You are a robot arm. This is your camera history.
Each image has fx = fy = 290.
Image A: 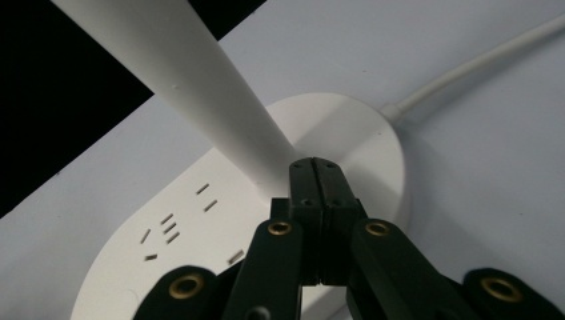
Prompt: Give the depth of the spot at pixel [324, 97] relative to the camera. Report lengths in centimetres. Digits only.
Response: 15.1

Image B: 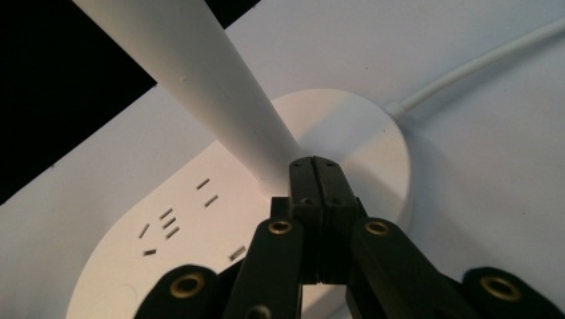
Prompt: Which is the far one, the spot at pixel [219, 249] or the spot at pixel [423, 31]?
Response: spot at pixel [423, 31]

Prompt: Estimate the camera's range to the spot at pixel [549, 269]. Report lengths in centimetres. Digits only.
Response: 10.3

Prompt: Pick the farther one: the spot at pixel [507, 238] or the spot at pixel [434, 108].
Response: spot at pixel [434, 108]

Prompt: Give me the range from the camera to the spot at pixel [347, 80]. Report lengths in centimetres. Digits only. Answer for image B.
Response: 19.2

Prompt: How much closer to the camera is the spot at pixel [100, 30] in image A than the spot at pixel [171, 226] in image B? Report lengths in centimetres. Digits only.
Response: 8.2

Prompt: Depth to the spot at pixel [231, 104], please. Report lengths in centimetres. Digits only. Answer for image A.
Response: 8.5

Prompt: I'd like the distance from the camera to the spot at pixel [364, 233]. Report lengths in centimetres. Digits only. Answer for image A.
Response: 6.5

